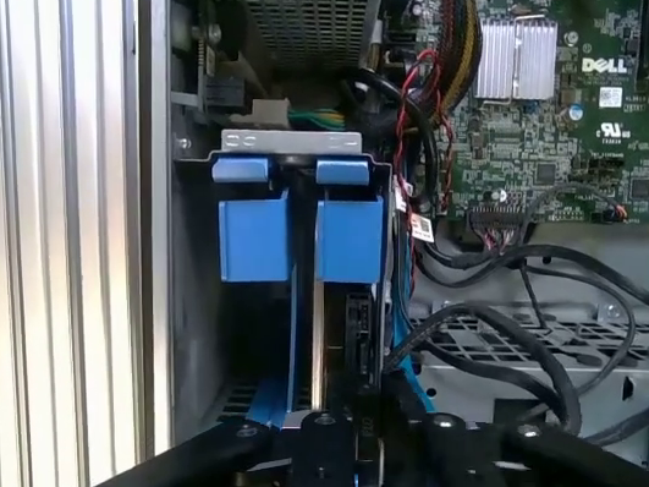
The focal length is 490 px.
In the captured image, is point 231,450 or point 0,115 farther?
point 0,115

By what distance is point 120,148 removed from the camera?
30.4 centimetres

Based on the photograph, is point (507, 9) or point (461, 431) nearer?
point (461, 431)

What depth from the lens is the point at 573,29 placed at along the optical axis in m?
0.28

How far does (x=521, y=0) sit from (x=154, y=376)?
0.912ft

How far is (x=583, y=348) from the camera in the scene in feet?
0.81

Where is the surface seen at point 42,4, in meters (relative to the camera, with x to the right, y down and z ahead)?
(-0.173, -0.146, 0.294)

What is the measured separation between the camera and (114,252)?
1.015ft

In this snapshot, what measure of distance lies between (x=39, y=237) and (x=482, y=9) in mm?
305

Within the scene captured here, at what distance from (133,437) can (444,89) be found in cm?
28.6

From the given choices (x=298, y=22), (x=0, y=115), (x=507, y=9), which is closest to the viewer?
(x=298, y=22)

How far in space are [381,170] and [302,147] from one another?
2.6cm

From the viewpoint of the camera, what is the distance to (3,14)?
294 mm

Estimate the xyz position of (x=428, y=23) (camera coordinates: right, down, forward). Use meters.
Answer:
(0.060, -0.127, 0.278)

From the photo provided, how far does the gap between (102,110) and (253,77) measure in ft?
0.47

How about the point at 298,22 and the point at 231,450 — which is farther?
the point at 298,22

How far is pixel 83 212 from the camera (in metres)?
0.31

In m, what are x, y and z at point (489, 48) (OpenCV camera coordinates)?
(0.095, -0.112, 0.276)

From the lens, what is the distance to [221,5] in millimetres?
173

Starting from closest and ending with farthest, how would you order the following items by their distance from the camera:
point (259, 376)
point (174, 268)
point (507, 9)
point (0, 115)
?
point (174, 268) < point (259, 376) < point (507, 9) < point (0, 115)

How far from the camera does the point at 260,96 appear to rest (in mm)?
228

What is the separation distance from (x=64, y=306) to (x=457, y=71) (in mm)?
274

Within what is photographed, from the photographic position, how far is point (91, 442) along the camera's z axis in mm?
318
